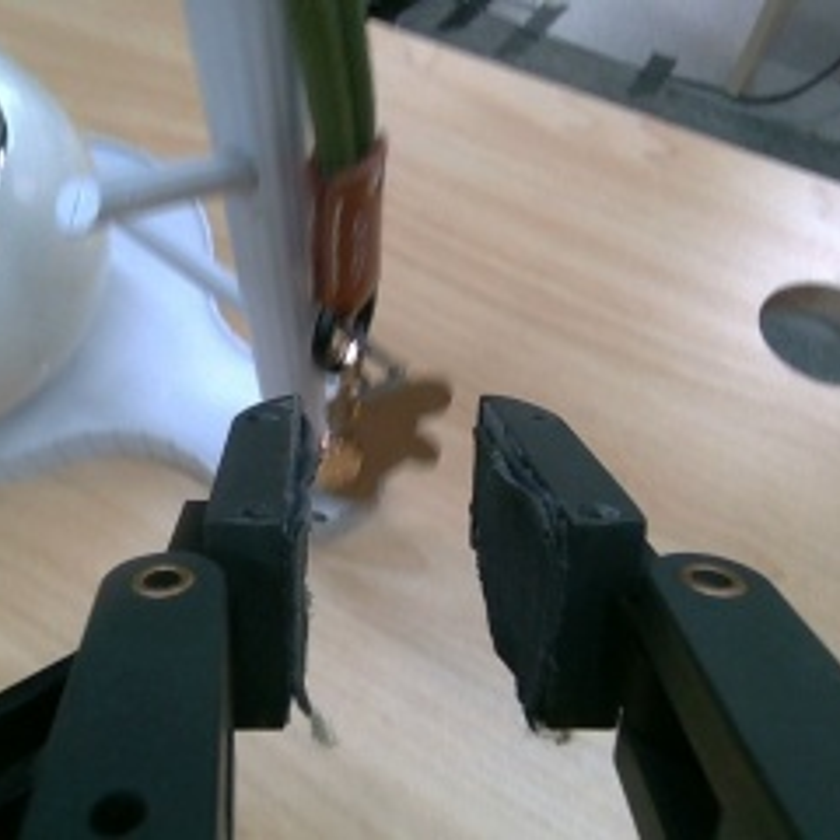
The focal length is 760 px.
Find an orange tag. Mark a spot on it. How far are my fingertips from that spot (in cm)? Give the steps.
Where the fingertips would meet: at (391, 463), depth ≈ 11.2 cm
Orange tag: at (344, 194), depth ≈ 15.0 cm
Forward = object depth - fingertip depth = 15.0 - 11.2 = 3.8 cm
Right of the fingertips ≈ -0.6 cm
Down from the fingertips ≈ -5.1 cm
Straight-line distance = √(forward² + right² + down²) = √(3.8² + (-0.6)² + (-5.1)²) = 6.4 cm
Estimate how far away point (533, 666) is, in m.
0.08
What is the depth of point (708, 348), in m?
0.28
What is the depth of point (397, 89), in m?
0.37
